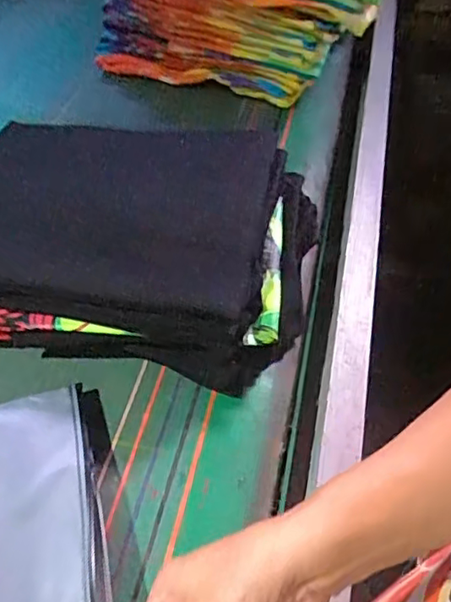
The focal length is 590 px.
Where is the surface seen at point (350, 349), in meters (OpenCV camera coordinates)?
(0.109, 0.043, 0.512)

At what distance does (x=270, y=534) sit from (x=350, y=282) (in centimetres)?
30.7

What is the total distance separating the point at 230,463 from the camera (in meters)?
0.431

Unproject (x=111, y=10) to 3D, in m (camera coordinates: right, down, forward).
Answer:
(-0.139, -0.355, 0.760)

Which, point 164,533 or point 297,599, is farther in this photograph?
point 164,533

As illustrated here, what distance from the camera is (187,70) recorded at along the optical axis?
77.4 centimetres

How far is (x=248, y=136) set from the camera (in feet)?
1.879

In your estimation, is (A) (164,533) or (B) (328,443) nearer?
(A) (164,533)

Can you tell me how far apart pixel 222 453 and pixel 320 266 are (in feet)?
0.681

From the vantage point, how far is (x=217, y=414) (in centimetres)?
45.5

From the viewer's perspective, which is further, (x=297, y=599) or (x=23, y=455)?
(x=23, y=455)

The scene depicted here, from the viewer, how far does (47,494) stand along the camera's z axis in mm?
387

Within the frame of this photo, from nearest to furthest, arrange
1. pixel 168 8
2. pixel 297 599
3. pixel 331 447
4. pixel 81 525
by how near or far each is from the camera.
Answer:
1. pixel 297 599
2. pixel 81 525
3. pixel 331 447
4. pixel 168 8

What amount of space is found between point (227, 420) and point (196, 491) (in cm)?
6.5

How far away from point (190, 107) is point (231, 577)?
2.154ft

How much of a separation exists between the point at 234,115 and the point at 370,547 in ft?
2.008

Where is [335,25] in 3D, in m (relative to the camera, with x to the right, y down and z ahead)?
(0.121, -0.299, 0.668)

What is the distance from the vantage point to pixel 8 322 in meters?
0.471

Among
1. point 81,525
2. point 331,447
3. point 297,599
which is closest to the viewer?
point 297,599

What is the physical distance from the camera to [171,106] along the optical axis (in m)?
0.827

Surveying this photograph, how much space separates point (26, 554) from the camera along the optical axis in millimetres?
363

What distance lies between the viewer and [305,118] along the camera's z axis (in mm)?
746

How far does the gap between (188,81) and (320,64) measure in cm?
17.3
